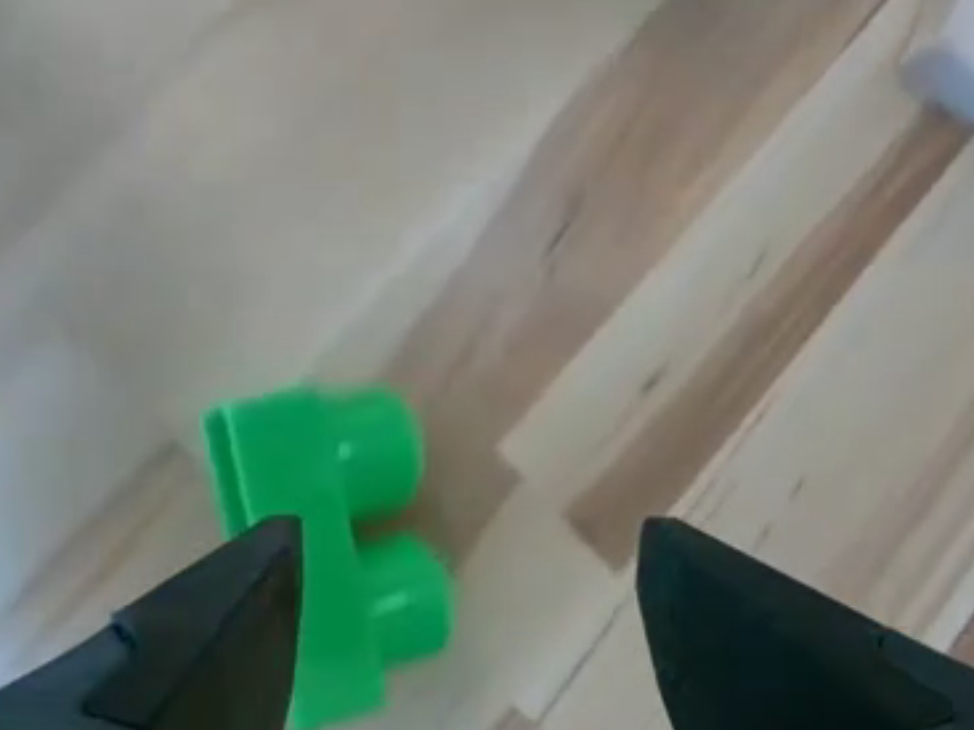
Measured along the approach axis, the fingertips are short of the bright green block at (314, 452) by 0.055 m.
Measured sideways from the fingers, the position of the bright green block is 0.028 m to the left.
